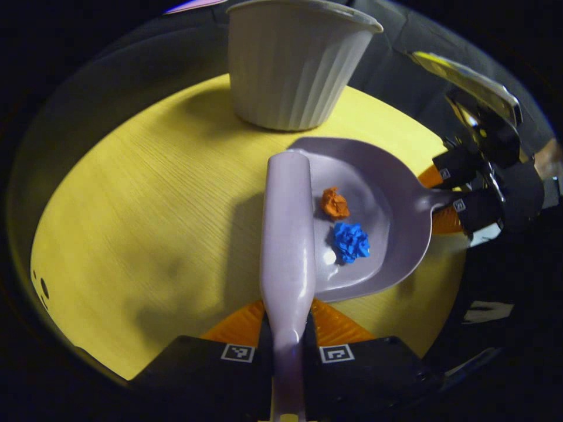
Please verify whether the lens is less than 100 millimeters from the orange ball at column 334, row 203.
no

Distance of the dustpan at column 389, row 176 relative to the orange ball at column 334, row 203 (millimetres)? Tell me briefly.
Around 91 millimeters.

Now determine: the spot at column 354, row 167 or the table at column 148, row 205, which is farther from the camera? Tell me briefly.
The spot at column 354, row 167 is further.

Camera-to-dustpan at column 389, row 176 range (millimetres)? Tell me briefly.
Close to 203 millimeters.

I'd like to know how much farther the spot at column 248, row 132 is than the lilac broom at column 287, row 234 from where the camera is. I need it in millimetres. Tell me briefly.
The spot at column 248, row 132 is 134 millimeters farther back.

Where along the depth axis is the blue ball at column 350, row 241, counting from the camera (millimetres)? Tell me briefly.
I'd say 173 millimeters.

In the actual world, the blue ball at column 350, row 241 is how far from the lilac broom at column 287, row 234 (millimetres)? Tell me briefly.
Roughly 89 millimeters in a straight line.

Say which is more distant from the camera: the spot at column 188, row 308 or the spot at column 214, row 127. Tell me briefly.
The more distant is the spot at column 214, row 127.

